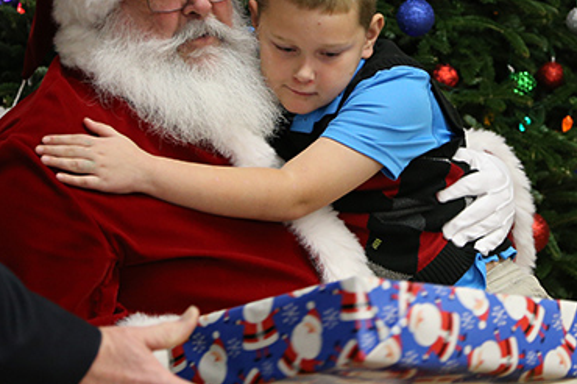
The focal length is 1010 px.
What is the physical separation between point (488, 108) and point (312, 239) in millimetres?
902

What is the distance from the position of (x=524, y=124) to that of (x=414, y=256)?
0.84 m

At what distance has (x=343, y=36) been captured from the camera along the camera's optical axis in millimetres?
1640

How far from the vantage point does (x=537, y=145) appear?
7.76 ft

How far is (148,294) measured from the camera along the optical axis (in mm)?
1520

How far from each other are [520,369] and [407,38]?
1.41m

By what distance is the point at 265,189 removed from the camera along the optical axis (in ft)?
5.06

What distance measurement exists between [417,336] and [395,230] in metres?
0.78

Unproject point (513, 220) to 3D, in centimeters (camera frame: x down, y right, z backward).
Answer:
(6, 46, -203)

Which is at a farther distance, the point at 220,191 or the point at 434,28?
the point at 434,28

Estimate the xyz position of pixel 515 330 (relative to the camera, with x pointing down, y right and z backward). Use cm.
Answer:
(15, 24, -105)

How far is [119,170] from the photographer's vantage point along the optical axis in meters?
1.49

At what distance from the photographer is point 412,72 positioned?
1.73 metres

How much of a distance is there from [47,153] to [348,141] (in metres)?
0.46

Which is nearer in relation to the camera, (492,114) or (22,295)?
(22,295)

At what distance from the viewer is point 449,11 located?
2381mm

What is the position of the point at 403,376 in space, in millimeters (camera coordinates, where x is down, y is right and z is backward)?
(188, 117, -1021)

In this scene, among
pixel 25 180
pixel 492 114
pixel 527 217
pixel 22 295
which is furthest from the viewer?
pixel 492 114

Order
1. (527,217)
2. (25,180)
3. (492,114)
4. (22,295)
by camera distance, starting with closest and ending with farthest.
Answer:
1. (22,295)
2. (25,180)
3. (527,217)
4. (492,114)

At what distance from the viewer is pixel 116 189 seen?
149 centimetres

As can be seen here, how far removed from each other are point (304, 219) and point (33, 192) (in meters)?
0.43

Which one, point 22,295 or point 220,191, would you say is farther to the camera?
point 220,191

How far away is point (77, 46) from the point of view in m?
1.68
